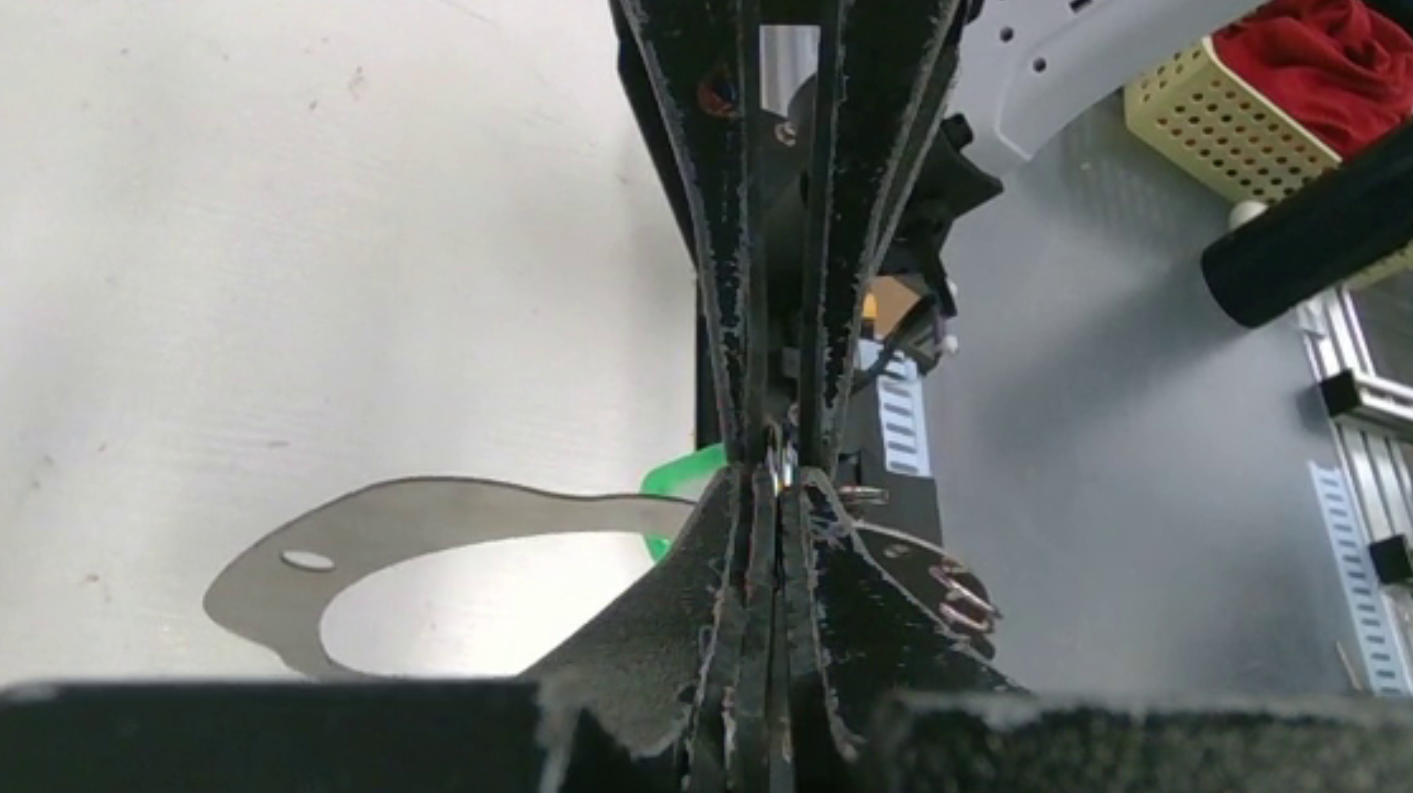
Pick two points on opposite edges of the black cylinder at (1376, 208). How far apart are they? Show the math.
True size ≈ 6.4 cm
Edges: (1351, 161), (1399, 250)
Size in pixels = √((1399 − 1351)² + (250 − 161)²) = 101 px
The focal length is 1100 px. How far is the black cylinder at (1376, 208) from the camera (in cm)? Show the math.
Distance = focal length × true size / size in pixels = 1100 × 6.4 / 101 = 69.7 cm
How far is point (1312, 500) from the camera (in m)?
0.73
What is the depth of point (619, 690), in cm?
7.5
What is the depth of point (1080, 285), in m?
0.70
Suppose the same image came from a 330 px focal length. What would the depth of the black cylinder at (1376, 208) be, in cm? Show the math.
Distance = focal length × true size / size in pixels = 330 × 6.4 / 101 = 20.9 cm
